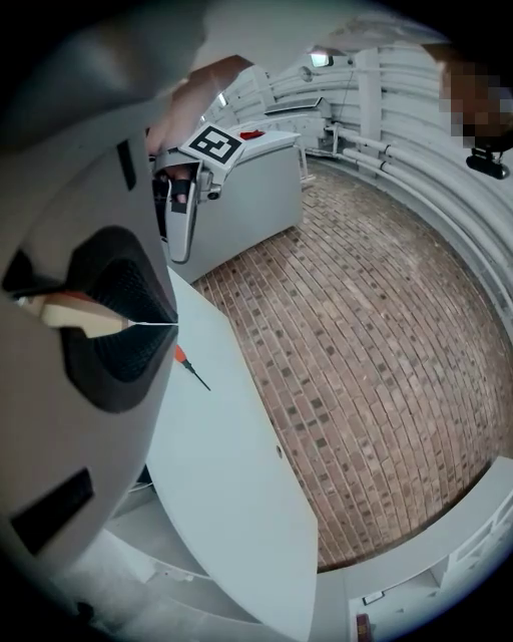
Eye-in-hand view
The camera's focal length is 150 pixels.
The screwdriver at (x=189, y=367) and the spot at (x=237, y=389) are 26.1 centimetres apart.
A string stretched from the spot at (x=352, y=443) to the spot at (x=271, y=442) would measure 38.2 centimetres.
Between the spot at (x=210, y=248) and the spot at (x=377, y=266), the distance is 102.0 centimetres.
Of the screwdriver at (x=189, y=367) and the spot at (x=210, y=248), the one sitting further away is the spot at (x=210, y=248).
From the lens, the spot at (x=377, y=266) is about 73.0 centimetres away.
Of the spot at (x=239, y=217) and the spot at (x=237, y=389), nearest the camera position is the spot at (x=237, y=389).
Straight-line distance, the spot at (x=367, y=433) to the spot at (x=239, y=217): 127.1 centimetres.
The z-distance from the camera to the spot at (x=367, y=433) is 49.7 centimetres.
